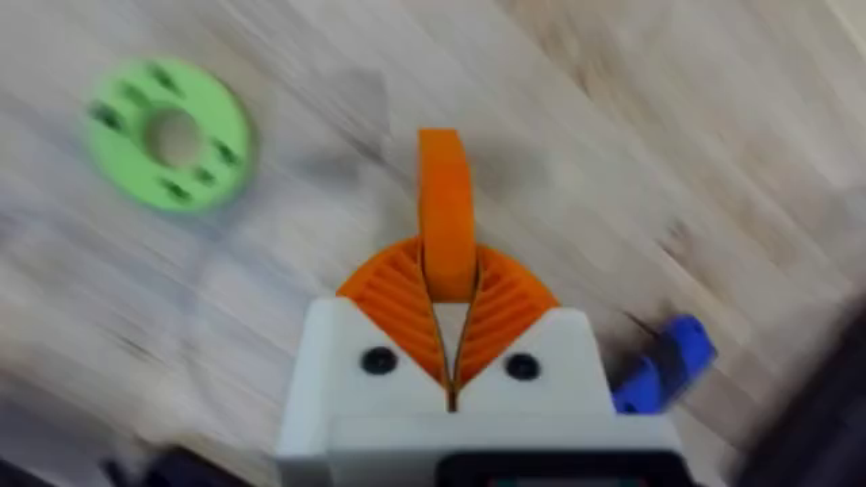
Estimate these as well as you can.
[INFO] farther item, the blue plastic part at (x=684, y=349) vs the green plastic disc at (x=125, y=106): The blue plastic part
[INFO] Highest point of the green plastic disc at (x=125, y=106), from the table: 0.022 m
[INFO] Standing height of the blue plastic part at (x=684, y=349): 0.042 m
